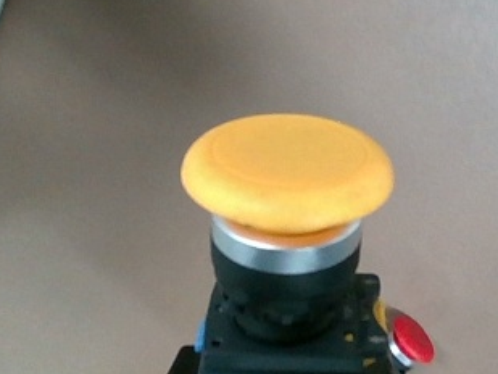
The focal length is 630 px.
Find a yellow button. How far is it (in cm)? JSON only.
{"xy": [286, 174], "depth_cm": 11.1}
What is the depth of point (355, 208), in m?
0.110
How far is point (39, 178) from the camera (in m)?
0.446
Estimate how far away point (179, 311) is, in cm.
47.3
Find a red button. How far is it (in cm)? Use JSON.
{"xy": [411, 339], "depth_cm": 44.3}
